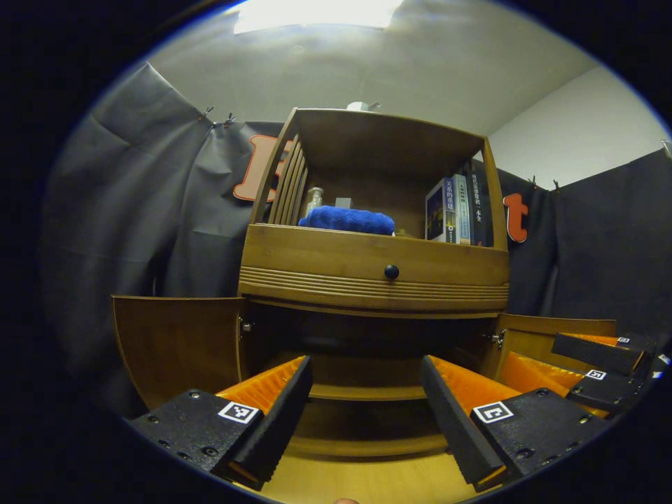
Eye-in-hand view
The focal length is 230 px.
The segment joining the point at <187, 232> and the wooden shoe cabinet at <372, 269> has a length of 66.0cm.
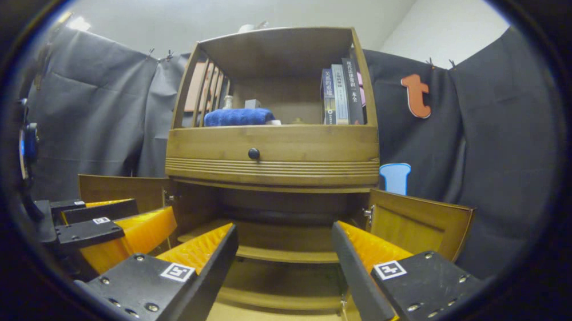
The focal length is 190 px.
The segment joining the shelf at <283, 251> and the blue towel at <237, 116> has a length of 40.6cm.
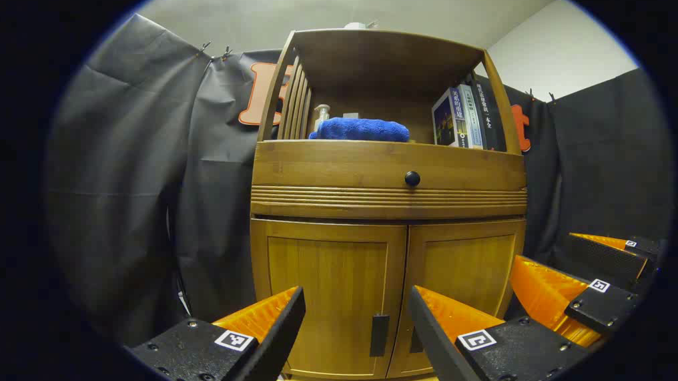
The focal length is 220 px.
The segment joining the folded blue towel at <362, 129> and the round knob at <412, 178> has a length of 14.1cm.
